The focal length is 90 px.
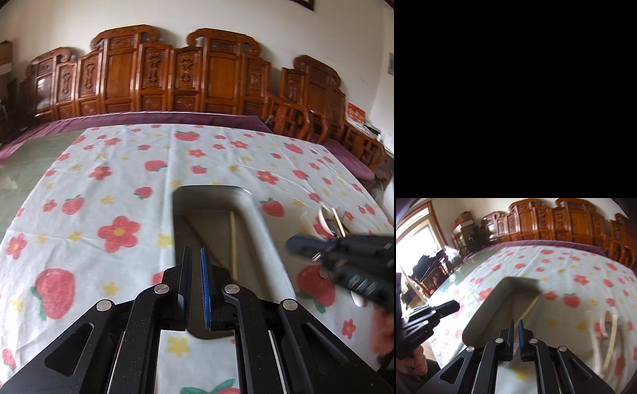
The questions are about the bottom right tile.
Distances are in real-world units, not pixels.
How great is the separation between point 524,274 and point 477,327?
0.814ft

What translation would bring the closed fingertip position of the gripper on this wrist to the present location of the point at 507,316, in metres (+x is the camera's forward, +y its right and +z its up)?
(0.108, -0.024, -0.007)

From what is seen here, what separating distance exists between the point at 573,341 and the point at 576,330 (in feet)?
0.086

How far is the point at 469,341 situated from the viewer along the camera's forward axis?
178 mm

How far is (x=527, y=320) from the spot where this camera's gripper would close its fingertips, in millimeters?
92

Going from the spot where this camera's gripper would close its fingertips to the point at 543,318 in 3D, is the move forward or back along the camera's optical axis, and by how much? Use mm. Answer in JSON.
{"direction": "forward", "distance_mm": 79}

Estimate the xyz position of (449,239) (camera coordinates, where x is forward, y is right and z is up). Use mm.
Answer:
(1303, -1435, 1298)

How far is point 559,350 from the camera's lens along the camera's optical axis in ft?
0.212

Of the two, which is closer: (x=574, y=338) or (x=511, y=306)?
(x=574, y=338)

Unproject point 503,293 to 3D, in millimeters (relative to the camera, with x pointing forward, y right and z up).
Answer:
(275, -37, 19)

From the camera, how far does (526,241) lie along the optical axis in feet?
3.388

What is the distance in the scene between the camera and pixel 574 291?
9.14 inches

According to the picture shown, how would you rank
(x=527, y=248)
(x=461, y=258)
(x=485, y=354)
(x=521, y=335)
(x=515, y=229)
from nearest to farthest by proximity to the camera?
(x=485, y=354) → (x=521, y=335) → (x=527, y=248) → (x=515, y=229) → (x=461, y=258)

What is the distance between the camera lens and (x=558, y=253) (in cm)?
40.8

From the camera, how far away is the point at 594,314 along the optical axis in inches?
6.67

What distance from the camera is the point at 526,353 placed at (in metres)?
0.069

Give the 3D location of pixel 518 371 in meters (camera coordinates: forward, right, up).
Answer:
(0.142, 0.004, -0.141)

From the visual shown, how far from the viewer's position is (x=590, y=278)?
0.246 meters

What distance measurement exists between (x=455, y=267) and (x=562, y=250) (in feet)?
5.765

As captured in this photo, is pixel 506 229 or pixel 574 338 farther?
pixel 506 229

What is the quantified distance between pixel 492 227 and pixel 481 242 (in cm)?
43.6

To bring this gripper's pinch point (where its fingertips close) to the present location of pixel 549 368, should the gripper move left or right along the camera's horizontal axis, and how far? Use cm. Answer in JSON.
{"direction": "right", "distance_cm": 2.2}

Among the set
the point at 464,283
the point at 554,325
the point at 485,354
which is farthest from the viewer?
the point at 464,283

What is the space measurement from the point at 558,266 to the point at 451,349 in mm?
482

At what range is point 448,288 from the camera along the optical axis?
1.601 ft

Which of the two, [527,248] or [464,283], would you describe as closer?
[464,283]

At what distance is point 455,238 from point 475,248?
51.9 centimetres
